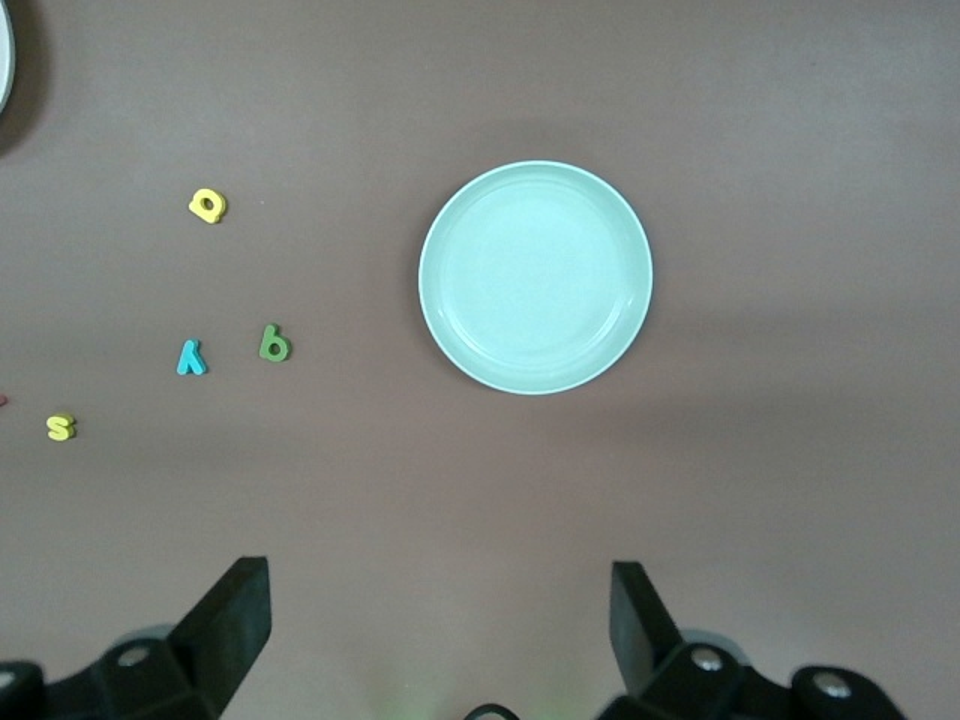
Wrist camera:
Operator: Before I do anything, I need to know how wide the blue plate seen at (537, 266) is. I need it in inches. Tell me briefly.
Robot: Around 7.8 inches, I'd say.
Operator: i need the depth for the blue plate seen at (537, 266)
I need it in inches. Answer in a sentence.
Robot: I'd estimate 20.1 inches.
